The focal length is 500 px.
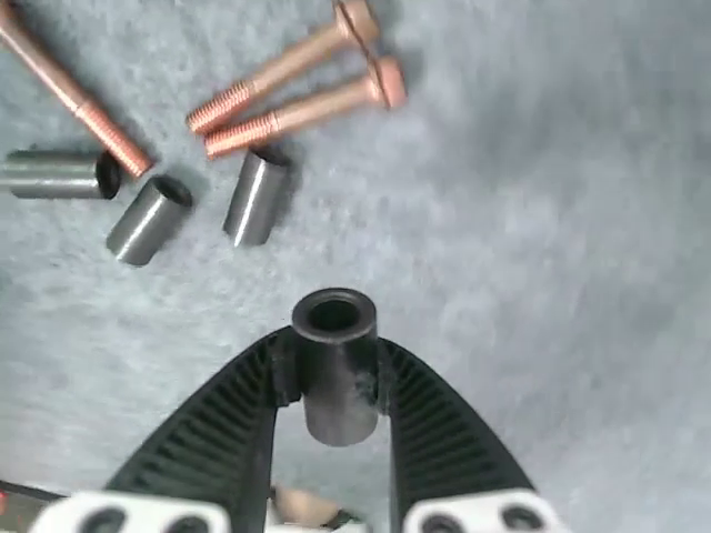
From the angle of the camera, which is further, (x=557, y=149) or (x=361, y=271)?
(x=361, y=271)

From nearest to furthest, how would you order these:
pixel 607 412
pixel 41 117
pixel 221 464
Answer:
pixel 221 464 < pixel 41 117 < pixel 607 412

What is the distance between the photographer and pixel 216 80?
0.178 m

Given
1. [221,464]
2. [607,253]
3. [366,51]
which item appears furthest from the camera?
[607,253]

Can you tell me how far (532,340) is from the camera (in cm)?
22.6

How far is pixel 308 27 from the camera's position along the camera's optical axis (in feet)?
0.557

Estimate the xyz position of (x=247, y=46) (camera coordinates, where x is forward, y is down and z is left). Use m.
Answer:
(0.173, -0.076, 0.041)

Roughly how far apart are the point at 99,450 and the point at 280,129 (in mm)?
196

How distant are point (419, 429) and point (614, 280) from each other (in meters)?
0.151

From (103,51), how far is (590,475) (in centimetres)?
29.1

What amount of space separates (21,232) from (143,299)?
0.054 m

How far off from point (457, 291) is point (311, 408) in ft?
0.355

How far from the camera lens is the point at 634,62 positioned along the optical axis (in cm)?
17.4

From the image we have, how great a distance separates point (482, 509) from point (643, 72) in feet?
0.541

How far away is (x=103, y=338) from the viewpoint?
22.7cm

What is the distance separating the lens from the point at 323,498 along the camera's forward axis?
0.271m

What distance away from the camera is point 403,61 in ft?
0.572

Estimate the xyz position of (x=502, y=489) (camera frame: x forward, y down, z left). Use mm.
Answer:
(81, 36, -22)

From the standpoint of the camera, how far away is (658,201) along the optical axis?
0.196 m

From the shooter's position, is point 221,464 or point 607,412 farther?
point 607,412

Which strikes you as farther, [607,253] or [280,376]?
[607,253]

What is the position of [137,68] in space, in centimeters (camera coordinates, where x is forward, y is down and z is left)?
(17.6, -7.0, 8.0)

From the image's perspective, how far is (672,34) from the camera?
170 mm
